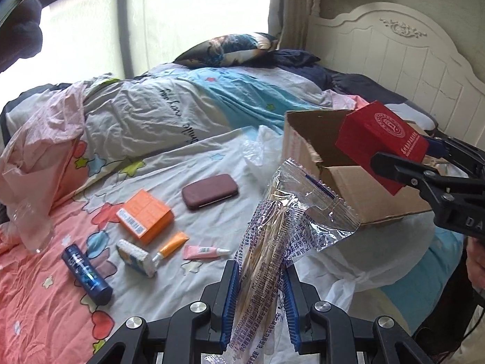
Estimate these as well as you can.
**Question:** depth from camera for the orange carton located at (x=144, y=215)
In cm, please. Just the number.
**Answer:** 33.2

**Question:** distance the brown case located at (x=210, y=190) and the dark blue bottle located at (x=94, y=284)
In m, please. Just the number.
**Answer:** 0.268

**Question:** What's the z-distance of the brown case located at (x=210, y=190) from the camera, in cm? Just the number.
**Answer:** 39.6

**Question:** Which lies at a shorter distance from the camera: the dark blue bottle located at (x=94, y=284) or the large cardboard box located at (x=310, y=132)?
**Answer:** dark blue bottle

